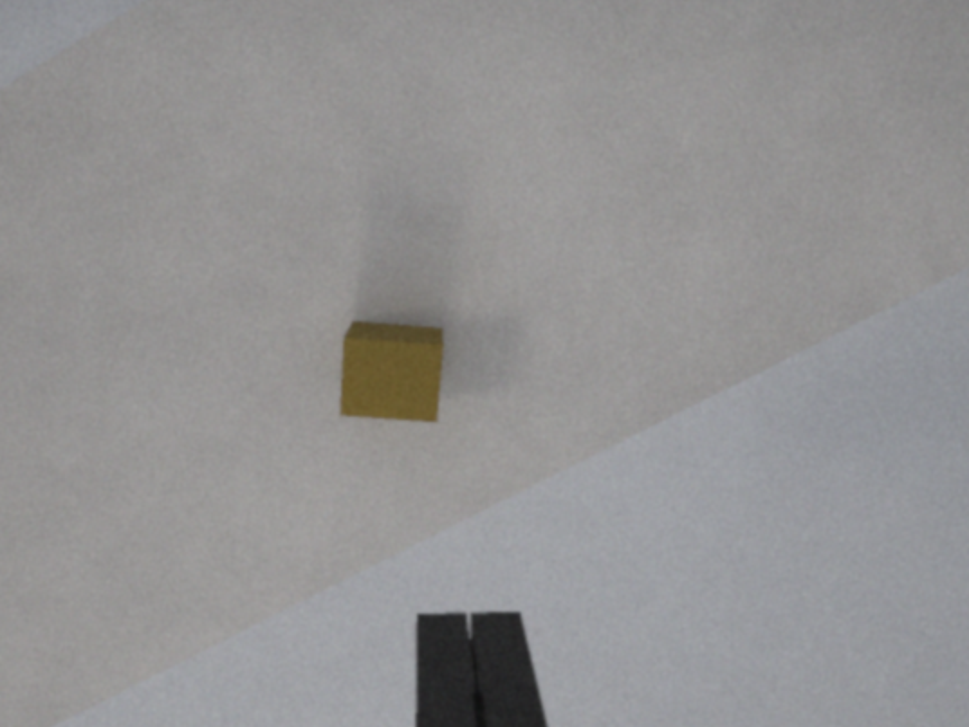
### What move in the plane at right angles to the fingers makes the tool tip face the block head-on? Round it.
2 centimetres to the left, then 4 centimetres up

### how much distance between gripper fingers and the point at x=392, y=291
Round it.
13 centimetres

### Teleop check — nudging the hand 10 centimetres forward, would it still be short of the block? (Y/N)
N

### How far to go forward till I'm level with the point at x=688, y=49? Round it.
10 centimetres

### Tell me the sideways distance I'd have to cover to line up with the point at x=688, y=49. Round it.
8 centimetres to the right

